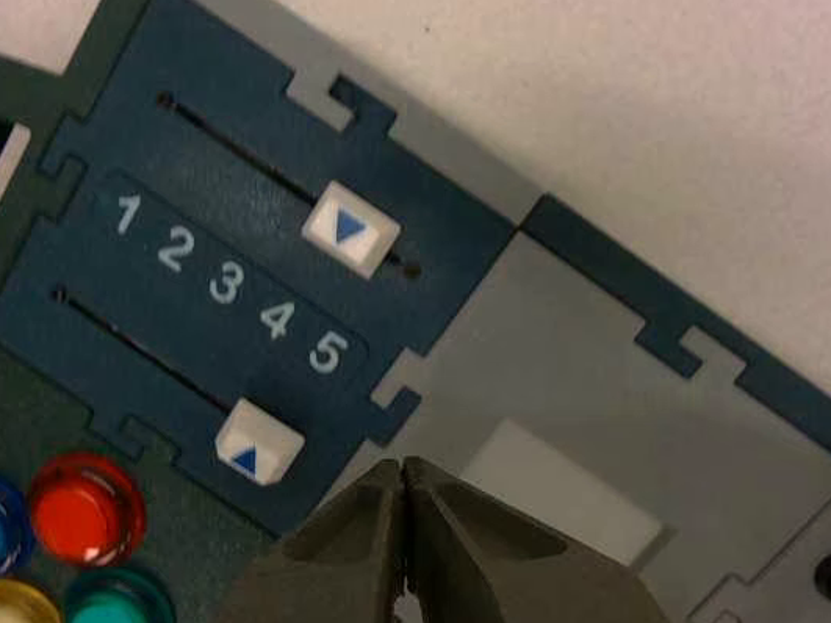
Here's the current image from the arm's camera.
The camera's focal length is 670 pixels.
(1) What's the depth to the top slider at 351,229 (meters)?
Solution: 0.141 meters
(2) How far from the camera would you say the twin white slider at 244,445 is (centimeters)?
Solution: 15.3 centimeters
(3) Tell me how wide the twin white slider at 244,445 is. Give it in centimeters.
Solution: 1.9 centimeters
